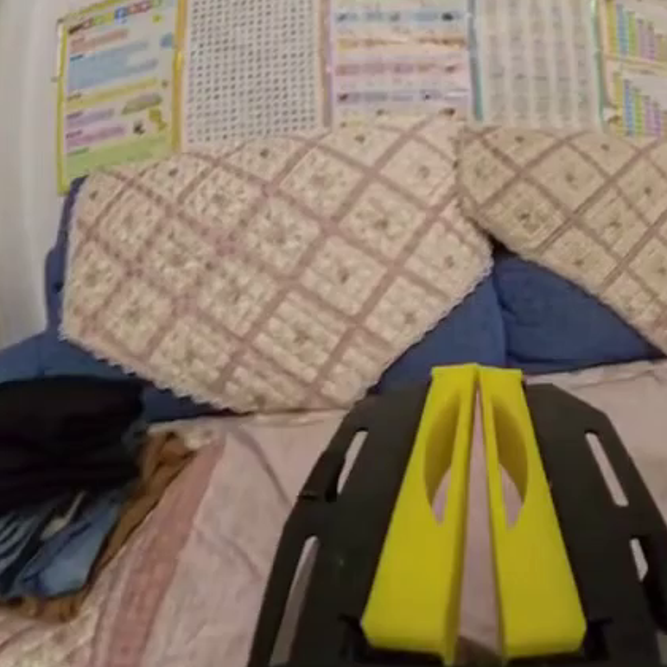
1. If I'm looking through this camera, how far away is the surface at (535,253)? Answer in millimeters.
Roughly 1197 mm.
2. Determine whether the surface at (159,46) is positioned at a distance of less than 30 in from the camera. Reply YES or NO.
NO
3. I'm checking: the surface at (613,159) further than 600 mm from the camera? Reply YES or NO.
YES
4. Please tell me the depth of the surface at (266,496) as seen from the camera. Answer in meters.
0.802 m, roughly.
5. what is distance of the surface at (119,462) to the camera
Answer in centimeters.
The camera is 74.4 cm from the surface at (119,462).
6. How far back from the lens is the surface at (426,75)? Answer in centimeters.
It's roughly 163.5 cm from the lens.
